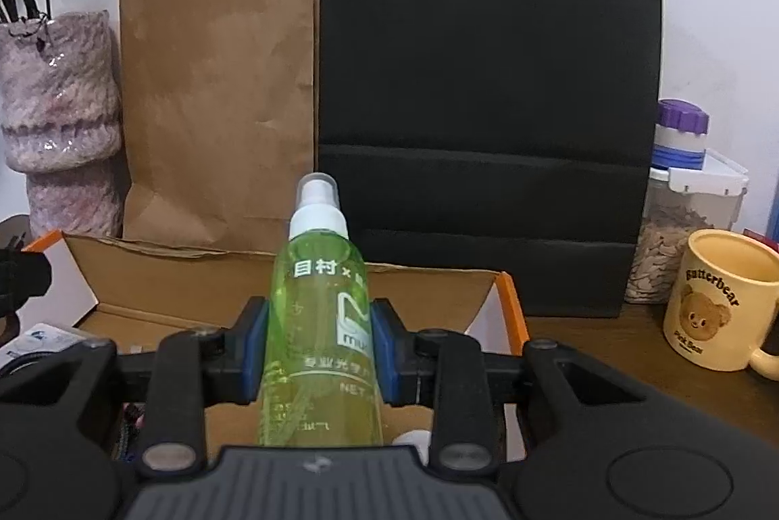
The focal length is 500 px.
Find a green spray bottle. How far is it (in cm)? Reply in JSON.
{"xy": [319, 396], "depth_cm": 10.1}
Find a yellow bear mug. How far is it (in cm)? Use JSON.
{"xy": [729, 289], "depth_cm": 25.6}
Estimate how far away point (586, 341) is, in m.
0.33
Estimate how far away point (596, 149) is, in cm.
32.4
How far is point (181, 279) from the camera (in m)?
0.35
